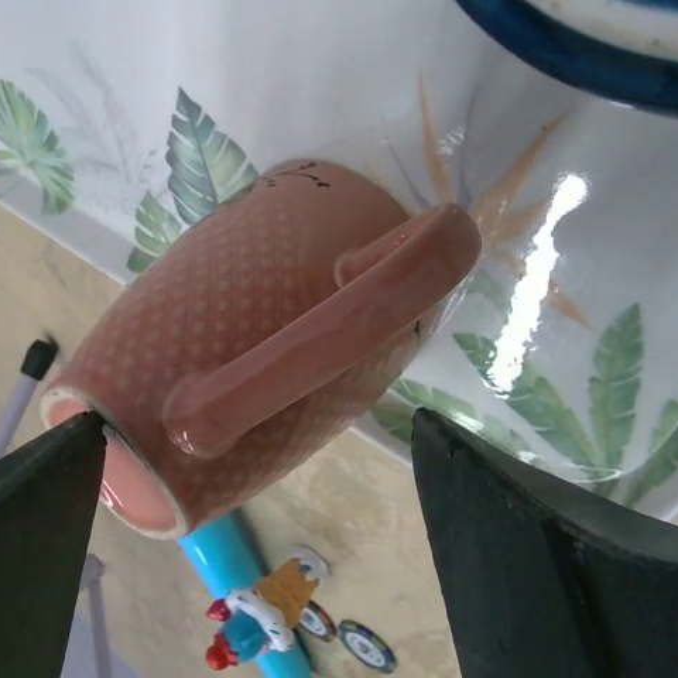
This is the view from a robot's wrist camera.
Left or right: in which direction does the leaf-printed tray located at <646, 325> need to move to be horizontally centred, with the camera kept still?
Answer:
left
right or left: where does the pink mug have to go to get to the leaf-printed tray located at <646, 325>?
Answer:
right
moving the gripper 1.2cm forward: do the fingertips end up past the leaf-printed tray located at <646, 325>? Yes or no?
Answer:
no
